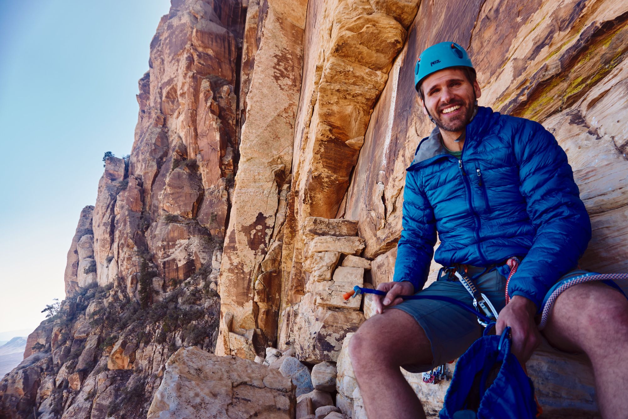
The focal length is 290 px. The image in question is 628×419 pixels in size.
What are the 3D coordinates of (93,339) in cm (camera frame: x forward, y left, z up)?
(2048, 1550, -917)

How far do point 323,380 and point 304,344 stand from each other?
2.90 feet

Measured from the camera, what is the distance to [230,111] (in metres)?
22.6

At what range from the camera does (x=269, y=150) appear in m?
11.1

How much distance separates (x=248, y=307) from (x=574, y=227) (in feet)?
34.0

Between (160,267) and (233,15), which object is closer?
(160,267)

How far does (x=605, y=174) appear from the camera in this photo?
1492mm

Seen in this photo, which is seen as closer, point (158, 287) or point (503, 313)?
point (503, 313)

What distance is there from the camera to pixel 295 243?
9.05 metres

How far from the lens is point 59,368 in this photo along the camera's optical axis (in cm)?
2064

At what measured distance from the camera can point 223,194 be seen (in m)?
21.4

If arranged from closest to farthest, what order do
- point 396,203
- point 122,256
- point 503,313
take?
point 503,313, point 396,203, point 122,256

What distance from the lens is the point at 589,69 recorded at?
1.80 m

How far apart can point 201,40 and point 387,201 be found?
25767 millimetres

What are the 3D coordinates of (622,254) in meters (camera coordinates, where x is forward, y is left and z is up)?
(1.31, -1.39, -0.20)

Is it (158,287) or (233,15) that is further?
(233,15)

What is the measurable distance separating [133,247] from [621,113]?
26598 millimetres

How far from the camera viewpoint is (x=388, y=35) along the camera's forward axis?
4512 millimetres

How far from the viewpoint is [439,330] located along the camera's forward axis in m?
1.17

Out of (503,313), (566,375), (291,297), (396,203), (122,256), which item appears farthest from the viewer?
(122,256)

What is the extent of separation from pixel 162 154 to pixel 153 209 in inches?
187

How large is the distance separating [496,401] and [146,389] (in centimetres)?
2079

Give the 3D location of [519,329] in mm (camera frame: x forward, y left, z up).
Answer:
(904, -639, -372)
